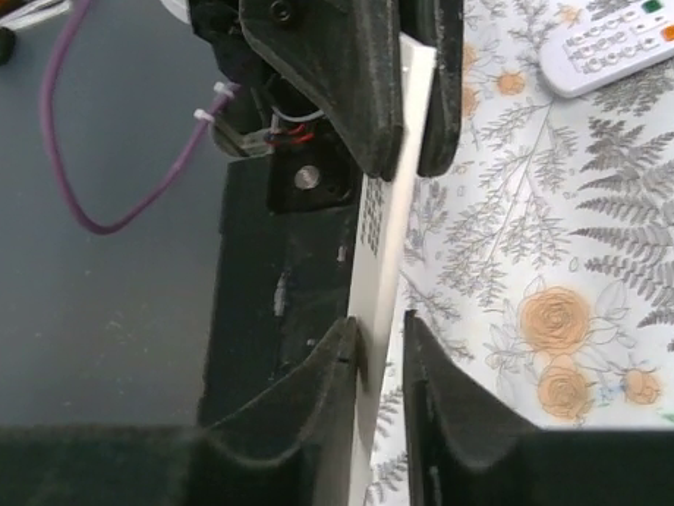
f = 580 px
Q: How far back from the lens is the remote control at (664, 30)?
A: The camera is 33.8cm from the remote control at (664, 30).
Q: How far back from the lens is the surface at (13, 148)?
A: The camera is 62.1cm from the surface at (13, 148).
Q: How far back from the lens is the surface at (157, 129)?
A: The camera is 53.7cm from the surface at (157, 129).
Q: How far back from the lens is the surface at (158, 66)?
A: The camera is 57.5cm from the surface at (158, 66).
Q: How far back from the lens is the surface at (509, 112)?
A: The camera is 38.7cm from the surface at (509, 112).
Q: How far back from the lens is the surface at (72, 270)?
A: The camera is 51.0cm from the surface at (72, 270).
